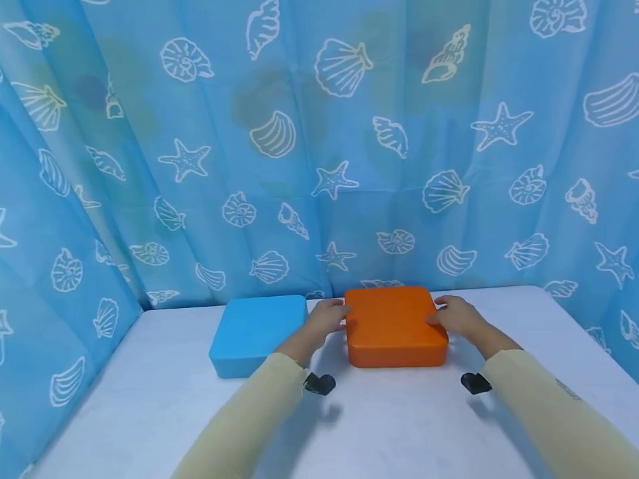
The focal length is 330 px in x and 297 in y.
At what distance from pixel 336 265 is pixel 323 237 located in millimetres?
92

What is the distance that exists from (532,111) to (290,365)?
646mm

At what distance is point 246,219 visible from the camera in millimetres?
733

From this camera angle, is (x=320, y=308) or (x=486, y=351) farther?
(x=320, y=308)

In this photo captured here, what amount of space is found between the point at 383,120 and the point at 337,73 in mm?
122

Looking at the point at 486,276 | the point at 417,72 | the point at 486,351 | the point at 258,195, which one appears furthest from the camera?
the point at 486,276

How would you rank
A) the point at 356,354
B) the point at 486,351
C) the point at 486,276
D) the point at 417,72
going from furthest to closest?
1. the point at 486,276
2. the point at 356,354
3. the point at 417,72
4. the point at 486,351

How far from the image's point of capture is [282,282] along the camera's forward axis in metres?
0.83

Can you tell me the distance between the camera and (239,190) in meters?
0.70

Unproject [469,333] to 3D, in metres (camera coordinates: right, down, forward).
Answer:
(0.238, 0.166, 0.533)

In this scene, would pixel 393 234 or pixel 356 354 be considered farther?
pixel 393 234

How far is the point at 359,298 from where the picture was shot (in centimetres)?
72.0

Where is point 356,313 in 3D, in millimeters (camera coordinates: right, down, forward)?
(76, 169, 679)

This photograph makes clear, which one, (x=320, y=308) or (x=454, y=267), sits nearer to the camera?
(x=320, y=308)

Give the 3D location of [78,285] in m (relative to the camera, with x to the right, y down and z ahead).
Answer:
(-0.455, 0.096, 0.607)

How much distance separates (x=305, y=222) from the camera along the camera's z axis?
2.396ft

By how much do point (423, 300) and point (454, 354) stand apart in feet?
0.41

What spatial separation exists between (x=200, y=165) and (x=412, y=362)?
58.7 centimetres

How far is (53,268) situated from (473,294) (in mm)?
860

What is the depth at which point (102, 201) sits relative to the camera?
732 millimetres

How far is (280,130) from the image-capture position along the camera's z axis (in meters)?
0.62

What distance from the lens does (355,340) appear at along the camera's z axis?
63.4 cm

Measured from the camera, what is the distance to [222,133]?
2.087 feet
